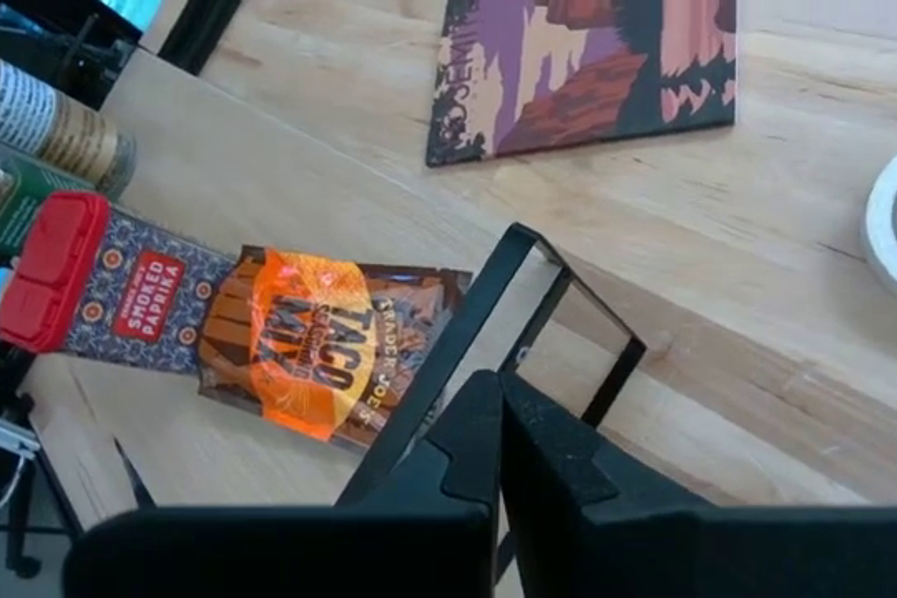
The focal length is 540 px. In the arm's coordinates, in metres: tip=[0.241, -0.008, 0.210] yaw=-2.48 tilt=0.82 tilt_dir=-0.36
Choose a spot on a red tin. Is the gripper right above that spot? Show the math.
Red tin: at (90, 283)
Spot straight below the gripper: (667, 445)
Gap right in the picture ≈ -0.175 m
Gap up in the picture ≈ 0.055 m
Picture right, in the arm's axes = (cos(yaw), sin(yaw)) = (cos(-2.48), sin(-2.48)) = (-0.789, -0.614)
Picture up, in the arm's axes = (-sin(yaw), cos(yaw)) = (0.614, -0.789)
Move = gap right × picture right + gap up × picture up = -0.175 × (-0.789, -0.614) + 0.055 × (0.614, -0.789) = (0.172, 0.064) m
Goal = tip + move = (0.241, -0.008) + (0.172, 0.064) = (0.413, 0.056) m
Length of the move = √(0.172² + 0.064²) = 0.184 m
Lined up (within 0.02 m)? 0.184 ≥ 0.02, so no
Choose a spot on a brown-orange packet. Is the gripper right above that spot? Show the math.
Brown-orange packet: at (329, 356)
Spot straight below the gripper: (667, 445)
Gap right in the picture ≈ -0.104 m
Gap up in the picture ≈ 0.030 m
Picture right, in the arm's axes = (cos(yaw), sin(yaw)) = (cos(-2.48), sin(-2.48)) = (-0.789, -0.614)
Picture up, in the arm's axes = (-sin(yaw), cos(yaw)) = (0.614, -0.789)
Move = gap right × picture right + gap up × picture up = -0.104 × (-0.789, -0.614) + 0.030 × (0.614, -0.789) = (0.100, 0.040) m
Goal = tip + move = (0.241, -0.008) + (0.100, 0.040) = (0.341, 0.032) m
Length of the move = √(0.100² + 0.040²) = 0.108 m
Lined up (within 0.02 m)? 0.108 ≥ 0.02, so no
